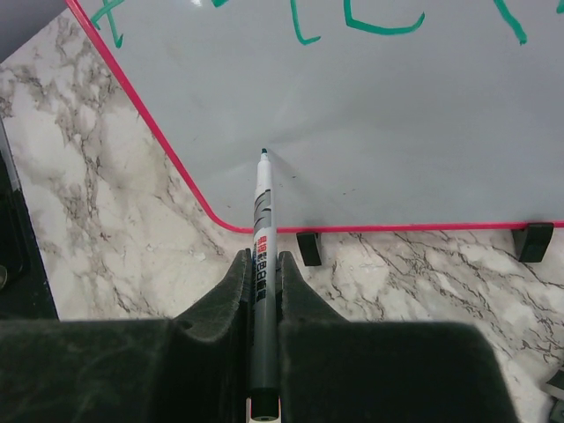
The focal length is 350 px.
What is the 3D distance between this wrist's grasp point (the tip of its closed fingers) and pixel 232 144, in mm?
85

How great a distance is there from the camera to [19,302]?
0.35 meters

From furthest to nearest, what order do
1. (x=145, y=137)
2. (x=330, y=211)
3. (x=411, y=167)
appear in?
(x=145, y=137)
(x=330, y=211)
(x=411, y=167)

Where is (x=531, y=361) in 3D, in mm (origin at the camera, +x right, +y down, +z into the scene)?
(150, 90, 207)

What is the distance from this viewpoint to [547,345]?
20.8 cm

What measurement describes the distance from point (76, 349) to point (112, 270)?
327 mm

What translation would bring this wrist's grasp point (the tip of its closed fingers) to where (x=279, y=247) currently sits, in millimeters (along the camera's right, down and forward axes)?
(2, 7, 131)

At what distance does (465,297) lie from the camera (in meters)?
0.23

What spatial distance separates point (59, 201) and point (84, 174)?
0.04m

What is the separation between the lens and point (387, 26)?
0.14 meters

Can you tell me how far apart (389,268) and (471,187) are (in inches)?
3.24

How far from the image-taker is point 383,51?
0.15 m

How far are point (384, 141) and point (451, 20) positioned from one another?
63 millimetres

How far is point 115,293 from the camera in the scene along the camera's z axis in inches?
12.40

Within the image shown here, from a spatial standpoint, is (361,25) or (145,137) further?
(145,137)

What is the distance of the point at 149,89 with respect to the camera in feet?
0.60

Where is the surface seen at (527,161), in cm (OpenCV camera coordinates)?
(12.6, -2.7, 17.7)

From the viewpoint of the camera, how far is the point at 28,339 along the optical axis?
3.4 centimetres

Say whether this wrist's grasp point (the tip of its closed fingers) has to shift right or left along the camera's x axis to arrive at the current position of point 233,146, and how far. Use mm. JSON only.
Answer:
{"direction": "left", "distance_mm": 24}

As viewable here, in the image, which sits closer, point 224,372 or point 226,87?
point 224,372

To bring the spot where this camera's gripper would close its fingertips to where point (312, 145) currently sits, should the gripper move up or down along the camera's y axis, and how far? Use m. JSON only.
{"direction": "up", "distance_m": 0.058}

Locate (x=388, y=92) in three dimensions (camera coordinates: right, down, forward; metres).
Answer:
(0.048, -0.057, 0.161)

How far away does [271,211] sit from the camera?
0.16 metres

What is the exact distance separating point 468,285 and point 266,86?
0.600 feet

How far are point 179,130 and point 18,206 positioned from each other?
0.31m

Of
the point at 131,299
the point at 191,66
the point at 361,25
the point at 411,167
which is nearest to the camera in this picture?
the point at 361,25

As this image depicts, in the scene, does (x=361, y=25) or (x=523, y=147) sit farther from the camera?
(x=523, y=147)
